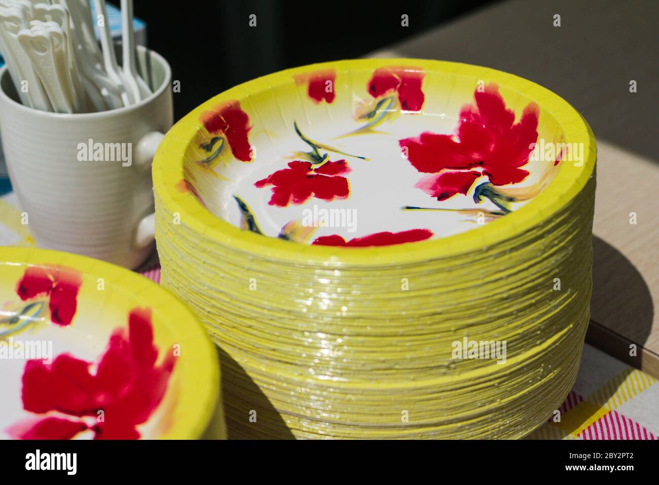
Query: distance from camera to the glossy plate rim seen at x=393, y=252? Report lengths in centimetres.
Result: 58.7 centimetres
